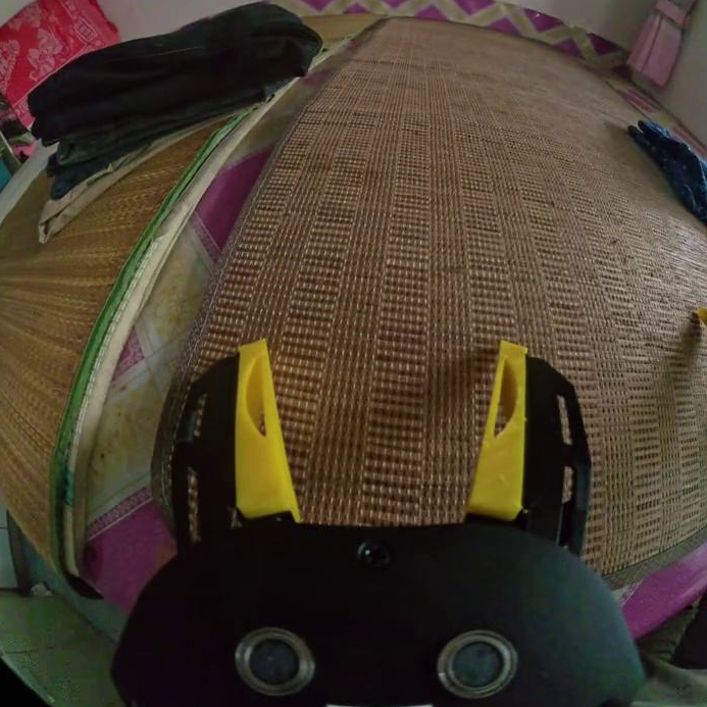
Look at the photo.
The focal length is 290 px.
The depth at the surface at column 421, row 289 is 216mm.
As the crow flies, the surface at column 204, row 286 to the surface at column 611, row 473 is 382mm.
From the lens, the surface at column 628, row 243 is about 224mm away.
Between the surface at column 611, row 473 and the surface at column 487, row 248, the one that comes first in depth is the surface at column 611, row 473.
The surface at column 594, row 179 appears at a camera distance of 269mm.
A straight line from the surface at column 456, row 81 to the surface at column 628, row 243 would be 480mm long.
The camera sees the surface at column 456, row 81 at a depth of 399mm.
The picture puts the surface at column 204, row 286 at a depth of 254mm.
